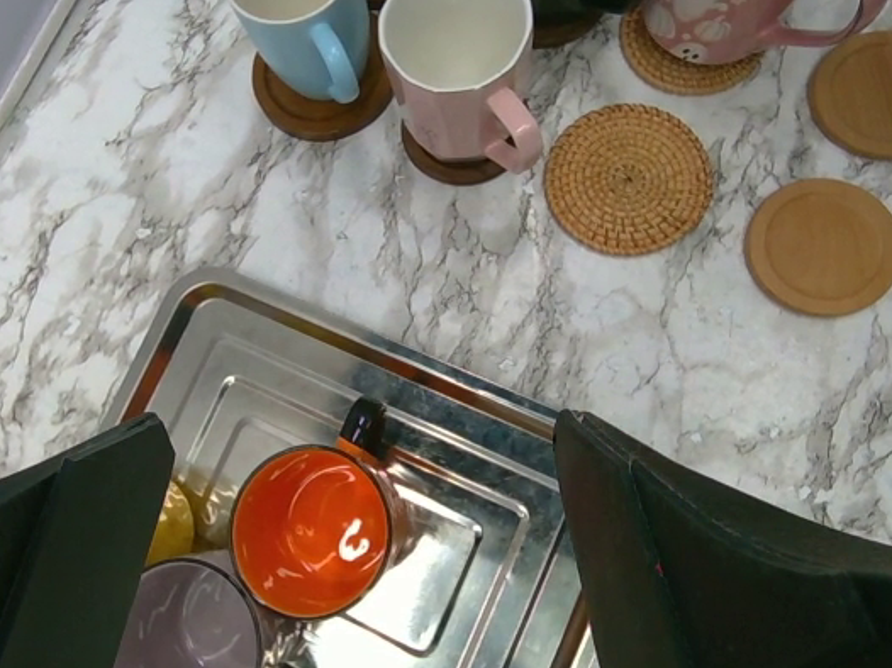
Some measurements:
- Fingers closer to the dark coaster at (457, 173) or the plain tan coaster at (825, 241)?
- the dark coaster
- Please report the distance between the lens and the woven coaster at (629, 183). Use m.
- 0.439 m
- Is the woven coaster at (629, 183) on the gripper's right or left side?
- right
